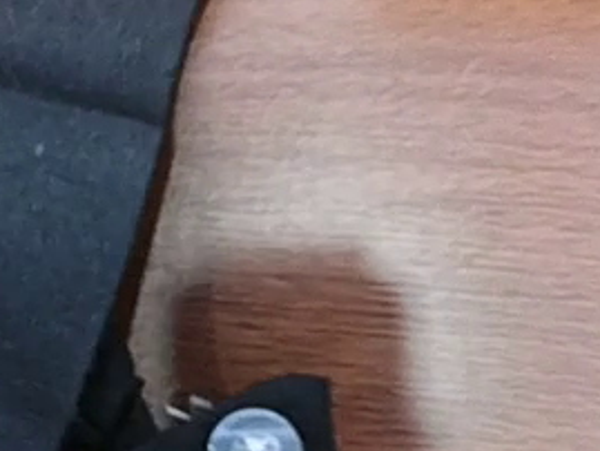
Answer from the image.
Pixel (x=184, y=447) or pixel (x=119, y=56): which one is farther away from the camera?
pixel (x=119, y=56)
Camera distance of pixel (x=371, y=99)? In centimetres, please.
11.5
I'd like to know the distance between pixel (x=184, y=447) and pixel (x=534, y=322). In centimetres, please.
5.4
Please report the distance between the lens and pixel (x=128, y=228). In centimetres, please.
10.6
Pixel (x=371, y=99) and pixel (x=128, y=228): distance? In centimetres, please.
4.1
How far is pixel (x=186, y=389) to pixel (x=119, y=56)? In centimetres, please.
5.3
